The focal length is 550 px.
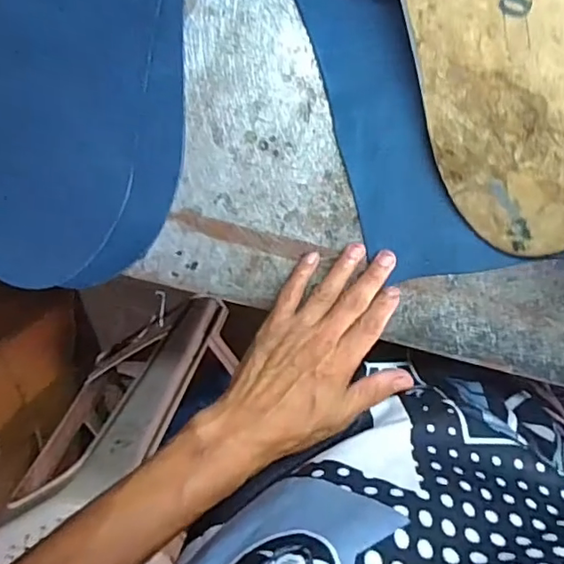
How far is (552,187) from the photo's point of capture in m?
0.363

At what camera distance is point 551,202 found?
0.369 m

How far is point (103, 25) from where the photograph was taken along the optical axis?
15.99 inches

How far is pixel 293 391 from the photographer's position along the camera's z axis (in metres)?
0.389

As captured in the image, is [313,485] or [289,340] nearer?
[313,485]

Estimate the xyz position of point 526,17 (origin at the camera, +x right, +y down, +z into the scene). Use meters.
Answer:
(0.155, -0.168, 0.315)

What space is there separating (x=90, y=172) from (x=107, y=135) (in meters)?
0.032

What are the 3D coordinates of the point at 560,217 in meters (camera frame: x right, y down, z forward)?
(0.203, -0.047, 0.372)

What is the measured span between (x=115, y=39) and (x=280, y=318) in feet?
0.785

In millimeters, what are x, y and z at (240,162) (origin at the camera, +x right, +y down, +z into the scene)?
(-30, -95, 428)

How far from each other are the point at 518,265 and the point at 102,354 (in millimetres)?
1238

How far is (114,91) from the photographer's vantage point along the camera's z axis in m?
0.417

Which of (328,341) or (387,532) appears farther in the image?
(328,341)

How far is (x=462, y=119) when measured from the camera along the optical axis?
369mm

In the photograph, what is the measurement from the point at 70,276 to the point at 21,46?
6.83 inches

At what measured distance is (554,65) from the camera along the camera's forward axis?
32.1 centimetres

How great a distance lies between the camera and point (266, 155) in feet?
1.396

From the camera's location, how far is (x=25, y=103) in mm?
427

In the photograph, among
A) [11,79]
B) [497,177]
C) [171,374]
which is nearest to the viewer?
[497,177]

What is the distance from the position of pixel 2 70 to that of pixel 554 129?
398 mm

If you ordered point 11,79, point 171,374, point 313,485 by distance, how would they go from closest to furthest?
point 313,485
point 11,79
point 171,374

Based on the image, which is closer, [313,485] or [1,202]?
[313,485]

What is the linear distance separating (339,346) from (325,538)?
0.155 m
